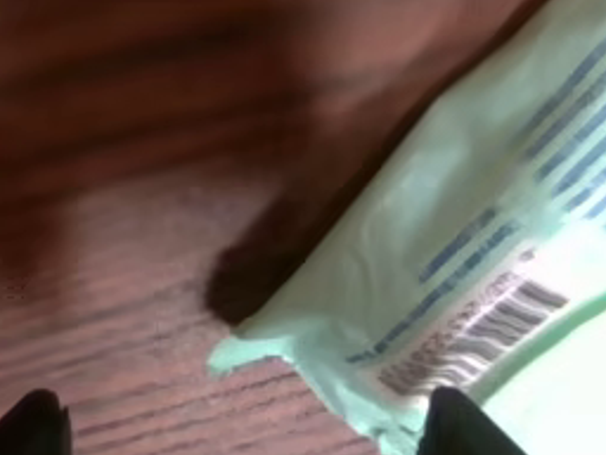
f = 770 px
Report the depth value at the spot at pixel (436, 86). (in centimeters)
I'd say 10.0 cm.
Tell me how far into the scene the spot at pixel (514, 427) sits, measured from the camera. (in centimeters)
Roughly 10.5 cm from the viewpoint.
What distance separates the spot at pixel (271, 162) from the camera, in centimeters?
Estimated at 10.2 cm.
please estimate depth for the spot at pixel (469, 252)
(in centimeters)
Its depth is about 9.5 cm.
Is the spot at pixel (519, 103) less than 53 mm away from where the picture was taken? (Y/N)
N
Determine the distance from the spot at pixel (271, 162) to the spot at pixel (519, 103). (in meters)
approx 0.032 m
